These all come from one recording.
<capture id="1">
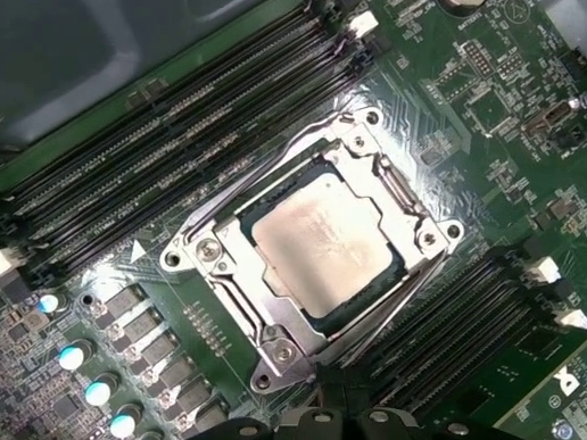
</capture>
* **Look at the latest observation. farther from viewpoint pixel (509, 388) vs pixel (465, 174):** pixel (465, 174)
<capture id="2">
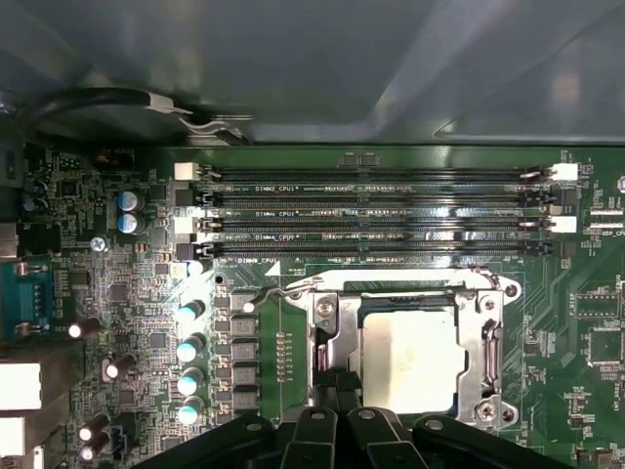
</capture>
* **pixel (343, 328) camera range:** 16.2 centimeters
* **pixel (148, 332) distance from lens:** 16.6 centimeters
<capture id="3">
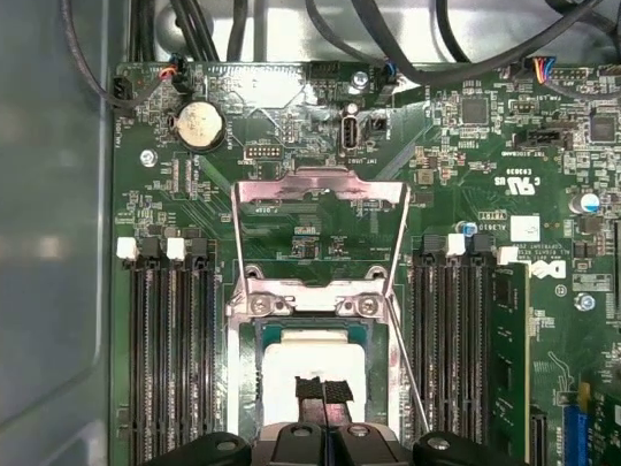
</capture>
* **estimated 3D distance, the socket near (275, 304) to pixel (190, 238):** 4.7 centimeters
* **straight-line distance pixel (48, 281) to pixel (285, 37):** 15.1 centimeters
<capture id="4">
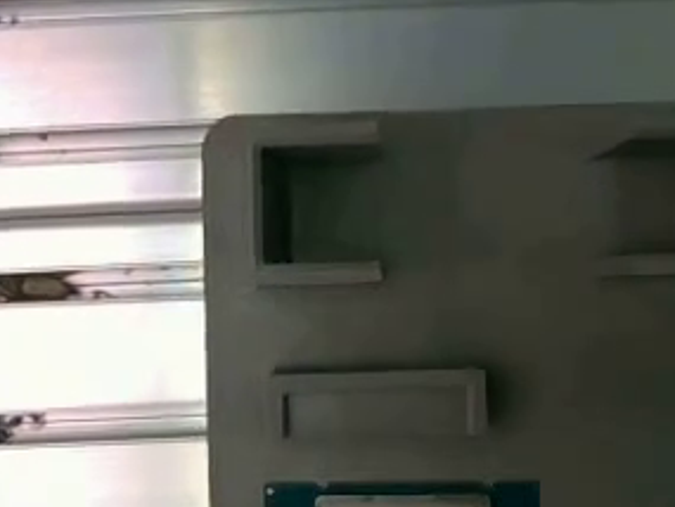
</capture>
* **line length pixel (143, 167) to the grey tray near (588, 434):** 14.6 centimeters
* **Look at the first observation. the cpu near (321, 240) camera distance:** 16.7 centimeters
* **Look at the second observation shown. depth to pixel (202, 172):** 15.1 centimeters
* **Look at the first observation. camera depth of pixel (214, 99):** 17.2 centimeters
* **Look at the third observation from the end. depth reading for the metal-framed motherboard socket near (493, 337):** 16.5 centimeters
